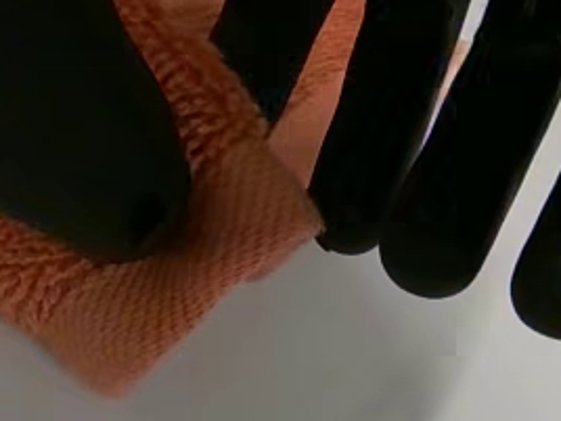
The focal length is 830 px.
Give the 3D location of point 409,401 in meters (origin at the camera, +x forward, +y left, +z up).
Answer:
(0.176, -0.028, -0.042)

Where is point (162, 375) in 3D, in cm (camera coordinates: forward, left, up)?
(14.1, 2.0, -2.9)

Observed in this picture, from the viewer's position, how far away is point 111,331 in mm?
117

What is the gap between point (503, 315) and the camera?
21.8 centimetres

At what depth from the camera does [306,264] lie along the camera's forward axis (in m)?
0.179

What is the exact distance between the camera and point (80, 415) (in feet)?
0.417

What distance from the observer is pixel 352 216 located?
5.36 inches

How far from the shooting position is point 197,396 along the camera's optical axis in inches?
5.63

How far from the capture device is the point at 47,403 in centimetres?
12.5

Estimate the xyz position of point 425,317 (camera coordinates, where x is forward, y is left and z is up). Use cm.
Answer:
(19.6, -3.5, -2.6)

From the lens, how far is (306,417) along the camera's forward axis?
0.510 feet

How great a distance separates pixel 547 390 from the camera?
0.692ft
